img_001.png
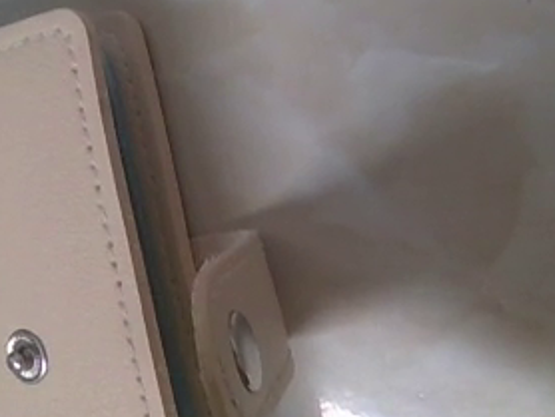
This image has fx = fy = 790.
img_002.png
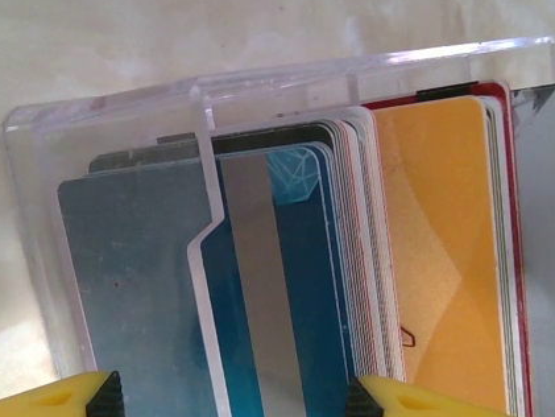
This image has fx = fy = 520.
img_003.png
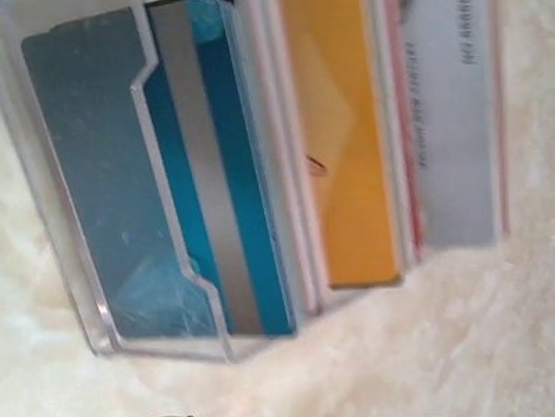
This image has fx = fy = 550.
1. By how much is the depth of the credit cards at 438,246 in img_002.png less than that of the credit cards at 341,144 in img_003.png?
4.1 cm.
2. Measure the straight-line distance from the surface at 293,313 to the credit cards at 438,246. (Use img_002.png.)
~3.5 cm.
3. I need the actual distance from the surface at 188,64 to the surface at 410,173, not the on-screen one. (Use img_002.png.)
~6.6 cm.
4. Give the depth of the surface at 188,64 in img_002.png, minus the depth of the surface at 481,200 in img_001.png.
2.2 cm.
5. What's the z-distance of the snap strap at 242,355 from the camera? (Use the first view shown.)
~11.8 cm.
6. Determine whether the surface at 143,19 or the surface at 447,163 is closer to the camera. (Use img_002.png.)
The surface at 447,163.
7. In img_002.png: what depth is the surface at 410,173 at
~10.7 cm.
